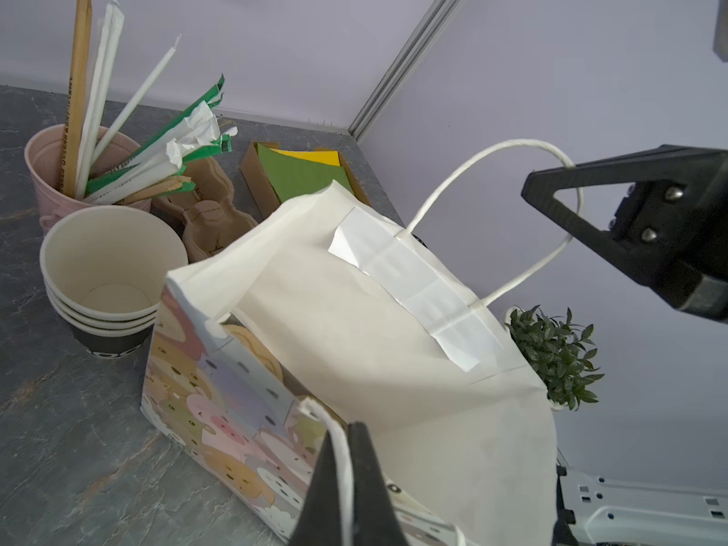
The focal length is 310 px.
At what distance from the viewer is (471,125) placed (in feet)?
2.26

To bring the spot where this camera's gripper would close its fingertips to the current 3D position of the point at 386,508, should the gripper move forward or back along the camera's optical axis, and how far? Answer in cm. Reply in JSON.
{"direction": "back", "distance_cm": 3.1}

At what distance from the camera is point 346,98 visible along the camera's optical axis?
2.475 ft

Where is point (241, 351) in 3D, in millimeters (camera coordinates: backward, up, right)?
(-135, -33, -56)

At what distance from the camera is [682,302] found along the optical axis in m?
0.17

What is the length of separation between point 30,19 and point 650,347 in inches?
40.12

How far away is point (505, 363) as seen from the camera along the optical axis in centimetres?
24.5

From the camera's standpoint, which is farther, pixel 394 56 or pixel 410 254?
pixel 394 56

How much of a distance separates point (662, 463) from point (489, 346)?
619 millimetres

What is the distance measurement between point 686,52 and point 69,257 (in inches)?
31.66

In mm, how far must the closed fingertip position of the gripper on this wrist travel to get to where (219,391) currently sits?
108

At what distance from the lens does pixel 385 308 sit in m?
0.24

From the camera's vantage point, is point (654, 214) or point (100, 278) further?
point (100, 278)

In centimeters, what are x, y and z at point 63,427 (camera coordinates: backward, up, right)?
(-25.4, -12.9, -26.8)

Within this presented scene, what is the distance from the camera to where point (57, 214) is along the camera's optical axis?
0.24 metres

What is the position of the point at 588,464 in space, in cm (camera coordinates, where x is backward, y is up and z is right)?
(-66.7, -36.6, 45.5)

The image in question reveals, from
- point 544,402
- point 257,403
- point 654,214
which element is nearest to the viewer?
point 257,403

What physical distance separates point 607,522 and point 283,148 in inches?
27.69

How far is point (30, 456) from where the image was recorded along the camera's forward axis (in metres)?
0.23

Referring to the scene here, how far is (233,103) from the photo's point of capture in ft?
1.92

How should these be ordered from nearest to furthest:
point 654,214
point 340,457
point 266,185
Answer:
point 340,457 → point 654,214 → point 266,185

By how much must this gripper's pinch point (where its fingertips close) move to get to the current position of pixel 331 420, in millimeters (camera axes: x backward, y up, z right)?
(-3, 6, -2)

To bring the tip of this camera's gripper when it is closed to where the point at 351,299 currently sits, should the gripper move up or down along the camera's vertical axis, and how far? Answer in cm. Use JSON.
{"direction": "up", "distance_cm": 3.1}

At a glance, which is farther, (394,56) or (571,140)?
(394,56)

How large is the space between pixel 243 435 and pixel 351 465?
0.14 m

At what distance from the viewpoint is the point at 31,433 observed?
24.0 cm

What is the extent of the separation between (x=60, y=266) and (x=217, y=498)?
0.25 meters
